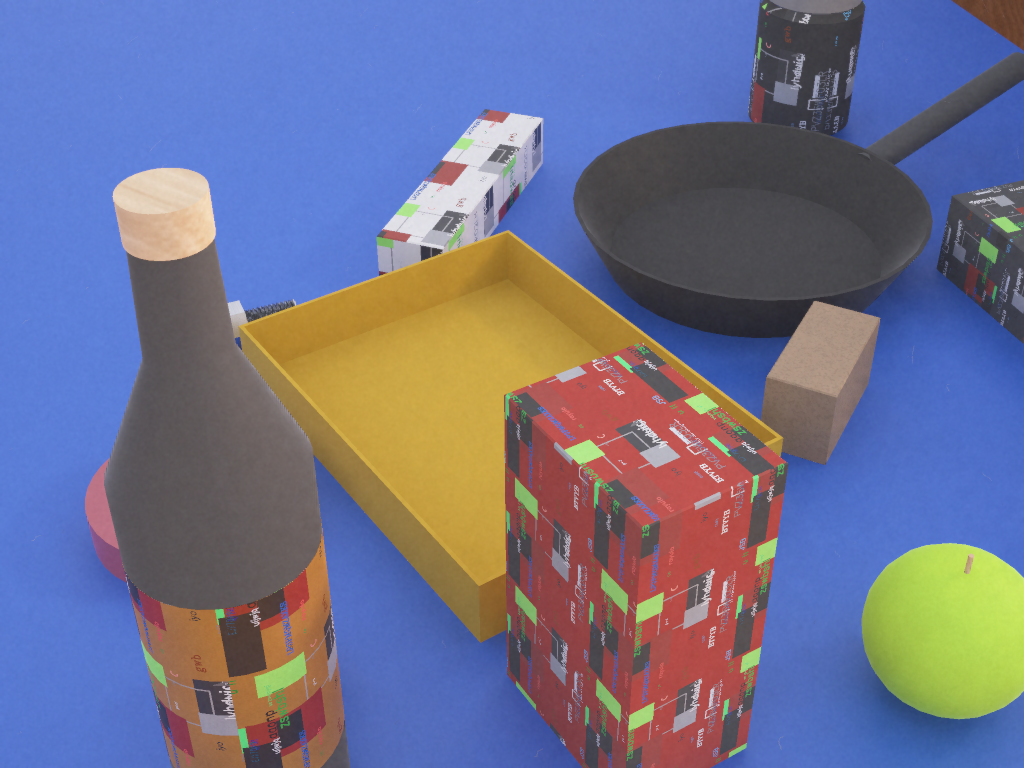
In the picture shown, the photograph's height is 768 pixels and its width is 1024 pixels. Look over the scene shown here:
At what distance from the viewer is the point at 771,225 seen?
3.293 ft

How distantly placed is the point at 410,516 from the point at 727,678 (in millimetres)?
193

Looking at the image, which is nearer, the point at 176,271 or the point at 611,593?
the point at 176,271

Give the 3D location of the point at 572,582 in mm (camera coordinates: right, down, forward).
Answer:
(25, 82, 576)

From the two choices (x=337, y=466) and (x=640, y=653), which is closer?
(x=640, y=653)

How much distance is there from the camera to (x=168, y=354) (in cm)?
46.6

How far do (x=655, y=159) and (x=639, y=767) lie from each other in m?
0.547

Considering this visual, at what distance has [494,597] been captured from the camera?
2.235ft

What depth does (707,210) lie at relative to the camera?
102.1cm

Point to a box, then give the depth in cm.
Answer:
[819, 380], 78.0 cm

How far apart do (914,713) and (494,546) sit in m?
0.226

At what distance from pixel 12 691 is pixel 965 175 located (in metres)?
0.771

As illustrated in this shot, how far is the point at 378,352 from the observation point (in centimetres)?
88.4

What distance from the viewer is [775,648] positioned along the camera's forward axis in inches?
27.15

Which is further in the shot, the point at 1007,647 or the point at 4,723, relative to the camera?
the point at 4,723

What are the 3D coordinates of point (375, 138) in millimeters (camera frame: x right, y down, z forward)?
(-109, -197, 1123)

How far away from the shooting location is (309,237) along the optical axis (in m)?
1.002

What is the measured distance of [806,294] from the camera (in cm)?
93.3
